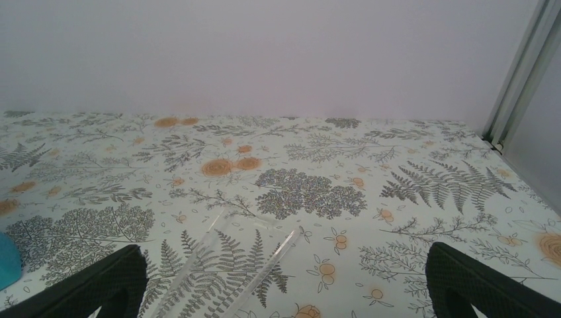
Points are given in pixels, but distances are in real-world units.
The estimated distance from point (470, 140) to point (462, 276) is 41.8 cm.
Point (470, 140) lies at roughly 41.8 cm from the camera.
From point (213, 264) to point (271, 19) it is 34.5 cm.
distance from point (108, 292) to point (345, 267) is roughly 19.9 cm
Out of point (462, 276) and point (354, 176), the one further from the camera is point (354, 176).
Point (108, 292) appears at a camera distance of 7.7 cm.
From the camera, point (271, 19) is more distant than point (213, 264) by 16.9 cm.
